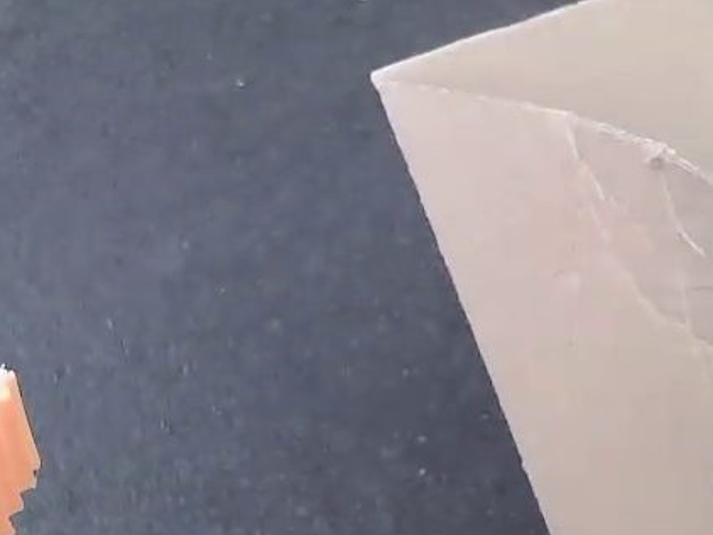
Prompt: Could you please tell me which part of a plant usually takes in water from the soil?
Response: The roots usually take in water from the soil.

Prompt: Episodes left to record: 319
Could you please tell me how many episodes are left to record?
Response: There are 319 episodes left to record.

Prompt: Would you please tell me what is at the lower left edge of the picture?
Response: It is part of an orange object with a jagged edge, though only a small piece of it is in view.

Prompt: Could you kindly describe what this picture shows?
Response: The picture shows a pale beige object with a pointed corner and some creases on the right, over a dark grey speckled surface, with a bit of something orange at the left edge.

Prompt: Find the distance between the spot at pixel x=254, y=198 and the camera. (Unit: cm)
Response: 31.5 centimetres

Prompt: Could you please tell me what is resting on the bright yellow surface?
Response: The surface is actually dark grey rather than bright yellow, and a pale, flat-sided object is on it.

